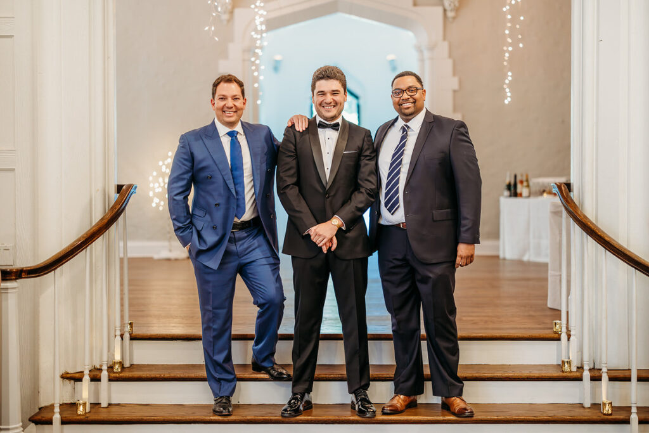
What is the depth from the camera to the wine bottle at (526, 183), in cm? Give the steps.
Edge pixels: (527, 173), (525, 197)
Physical span parallel to the image plane ≈ 30.0 cm
Apparent span = √((527 - 525)² + (197 - 173)²) = 24 px
Focal length ≈ 590 px
Distance = focal length · physical span / apparent span = 590 · 30.0 / 24 = 737.5 cm
